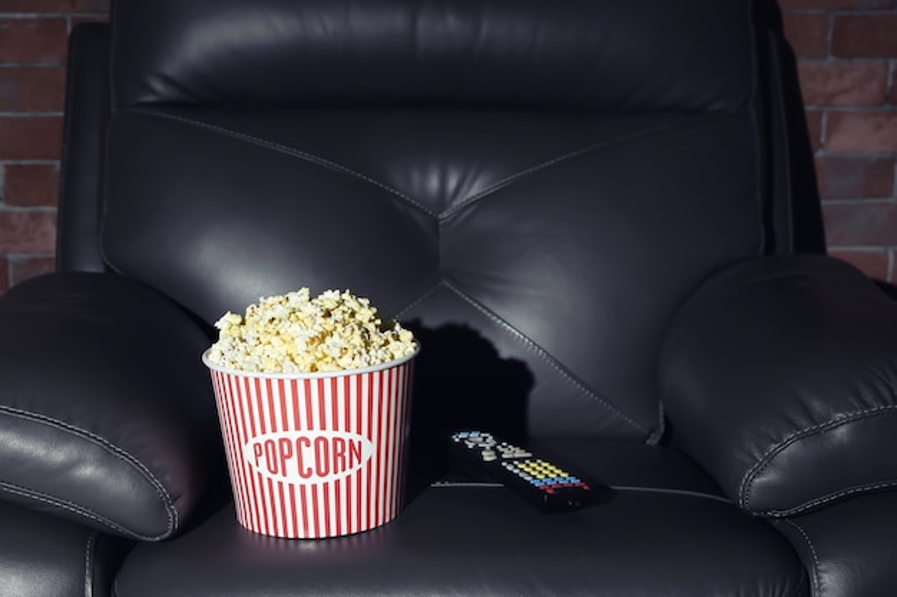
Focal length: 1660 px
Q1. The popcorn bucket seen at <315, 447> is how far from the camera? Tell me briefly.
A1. Close to 1.46 metres.

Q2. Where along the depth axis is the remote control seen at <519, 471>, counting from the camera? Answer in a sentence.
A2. The depth is 1.55 metres.

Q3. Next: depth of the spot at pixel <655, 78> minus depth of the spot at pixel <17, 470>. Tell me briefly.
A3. About 0.49 metres further away.

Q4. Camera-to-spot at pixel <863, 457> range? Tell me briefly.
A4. Approximately 1.47 metres.

